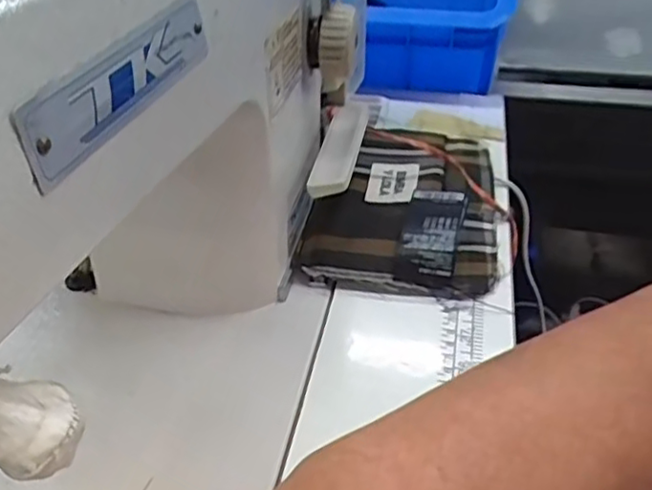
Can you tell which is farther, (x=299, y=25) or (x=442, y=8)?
(x=442, y=8)

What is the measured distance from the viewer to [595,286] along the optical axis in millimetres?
1319

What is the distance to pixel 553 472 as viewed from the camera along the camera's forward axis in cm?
24.5

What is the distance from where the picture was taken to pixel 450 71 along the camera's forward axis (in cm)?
64.4

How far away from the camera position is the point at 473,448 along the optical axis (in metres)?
0.25

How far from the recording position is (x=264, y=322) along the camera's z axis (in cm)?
37.6

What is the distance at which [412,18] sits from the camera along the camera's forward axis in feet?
2.06

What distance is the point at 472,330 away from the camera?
376 mm

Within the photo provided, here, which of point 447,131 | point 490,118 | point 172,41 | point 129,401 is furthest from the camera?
point 490,118

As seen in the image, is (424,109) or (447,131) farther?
(424,109)

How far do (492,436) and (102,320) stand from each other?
9.40 inches

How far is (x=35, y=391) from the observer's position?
166 mm

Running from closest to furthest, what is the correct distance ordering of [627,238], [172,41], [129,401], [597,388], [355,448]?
[172,41] < [355,448] < [597,388] < [129,401] < [627,238]

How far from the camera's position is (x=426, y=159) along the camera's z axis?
483 millimetres

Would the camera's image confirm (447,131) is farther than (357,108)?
Yes

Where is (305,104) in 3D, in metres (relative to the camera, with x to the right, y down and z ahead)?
(-0.013, -0.087, 0.409)

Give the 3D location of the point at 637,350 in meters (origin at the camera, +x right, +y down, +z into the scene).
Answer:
(0.132, 0.045, 0.280)

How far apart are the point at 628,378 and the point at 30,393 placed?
0.23 m

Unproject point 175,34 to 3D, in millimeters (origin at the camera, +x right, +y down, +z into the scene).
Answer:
(-50, -70, 218)

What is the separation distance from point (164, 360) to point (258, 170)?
11.5 centimetres

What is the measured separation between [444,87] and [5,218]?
567mm

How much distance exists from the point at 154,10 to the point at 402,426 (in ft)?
0.56

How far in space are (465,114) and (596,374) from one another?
1.278 ft
